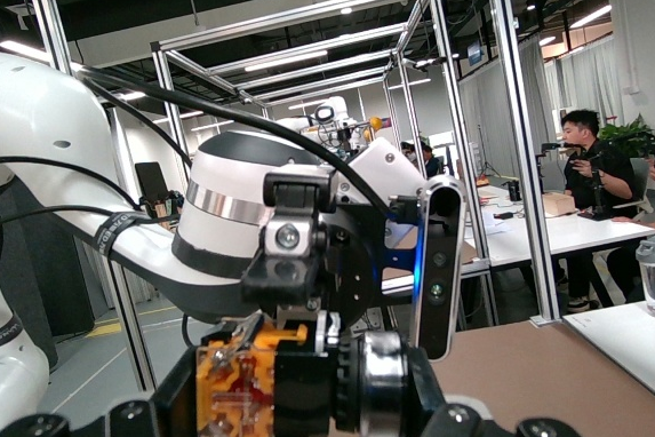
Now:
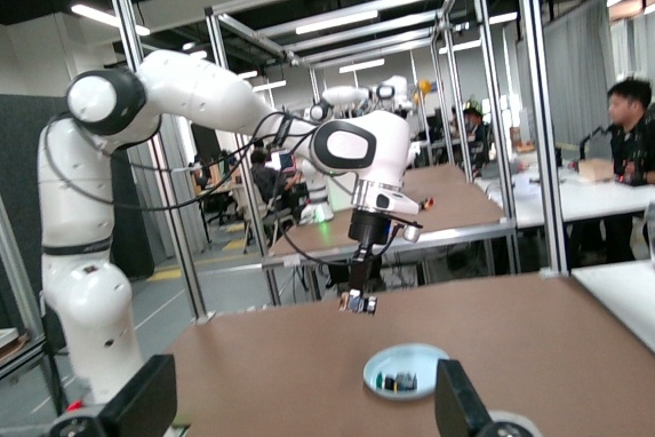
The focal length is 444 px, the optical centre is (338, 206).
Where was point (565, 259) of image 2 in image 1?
[556, 305]
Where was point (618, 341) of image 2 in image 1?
[642, 403]
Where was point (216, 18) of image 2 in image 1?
[164, 54]
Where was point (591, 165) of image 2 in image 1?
[552, 198]
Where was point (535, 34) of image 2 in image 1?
[514, 66]
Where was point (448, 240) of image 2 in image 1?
hidden
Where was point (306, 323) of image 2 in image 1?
hidden
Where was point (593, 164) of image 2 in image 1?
[554, 197]
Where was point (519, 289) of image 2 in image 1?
[513, 341]
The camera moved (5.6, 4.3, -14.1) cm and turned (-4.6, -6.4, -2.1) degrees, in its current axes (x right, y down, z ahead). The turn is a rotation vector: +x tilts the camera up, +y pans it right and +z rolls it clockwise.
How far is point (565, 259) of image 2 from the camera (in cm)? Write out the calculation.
Same point in image 1: (556, 305)
Lens distortion: small
Corrected for the turn = (556, 305) rotated by (4.6, 6.4, 2.1) degrees = (614, 282)
Parallax in x = 614 - 565 = 49 px
Pixels from centre = 614 - 338 = 276 px
Depth = (focal length * move right - pixels from centre * move ahead) / parallax = (444 * 5.6 - 276 * (-14.1)) / 49 = (2486.4 - (-3891.6)) / 49 = 6378 / 49 = 130.2 cm
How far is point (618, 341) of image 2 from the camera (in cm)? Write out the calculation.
Same point in image 1: (642, 403)
Lens distortion: small
Corrected for the turn = (642, 403) rotated by (4.6, 6.4, 2.1) degrees = (701, 389)
Parallax in x = 701 - 618 = 83 px
Pixels from centre = 701 - 338 = 363 px
Depth = (focal length * move right - pixels from centre * move ahead) / parallax = (444 * 5.6 - 363 * (-14.1)) / 83 = (2486.4 - (-5118.3)) / 83 = 7604.7 / 83 = 91.6 cm
